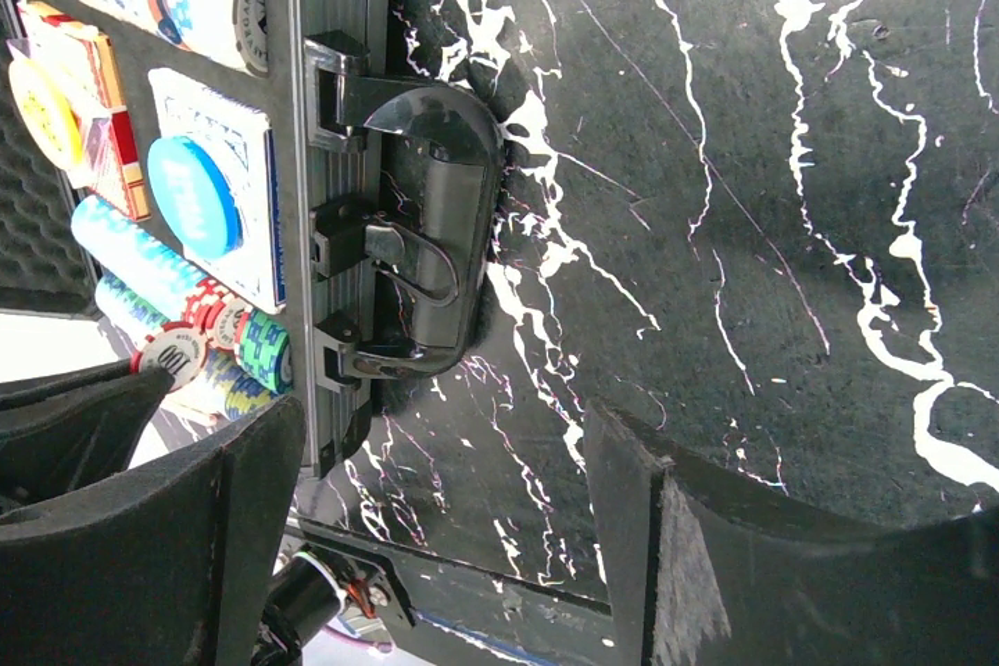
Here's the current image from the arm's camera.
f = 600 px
Looking at the image, how far left or right of the fingertips is the blue disc near 190,188? [centimeters] Answer in JSON. Count left as positive.
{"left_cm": 9.9}
Operator check: the yellow disc near 43,104 left or right of TCP? Answer in JSON.
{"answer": "left"}
how far left-right is the red-and-white poker chip near 174,350 relative to the hand
[centimeters] Answer in JSON. Use signs: + is left.
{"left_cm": 13.5}
Tell me the along-axis distance from the gripper's tips to the yellow disc near 43,104. [centimeters] Answer in JSON.
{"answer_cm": 18.2}
In gripper-forward terms, how far away is the blue disc near 190,188 from the tips? [centimeters] Answer in JSON.
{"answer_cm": 11.1}
Forward gap along the gripper's axis between gripper tips and the red-and-white poker chip near 174,350? [centimeters] Answer in JSON.
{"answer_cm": 10.2}
